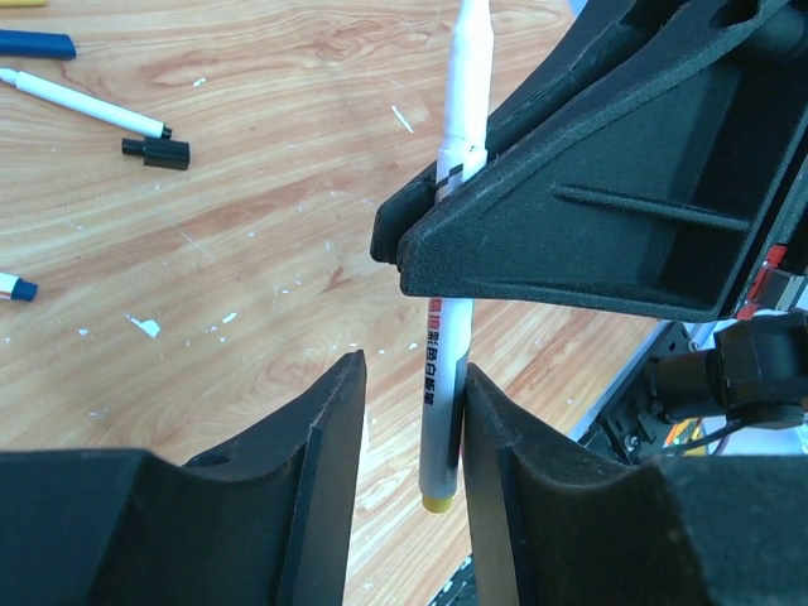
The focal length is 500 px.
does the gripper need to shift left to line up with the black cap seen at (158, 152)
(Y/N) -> Y
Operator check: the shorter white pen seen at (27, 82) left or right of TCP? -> left
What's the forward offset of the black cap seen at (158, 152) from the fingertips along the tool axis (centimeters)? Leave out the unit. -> 15.3
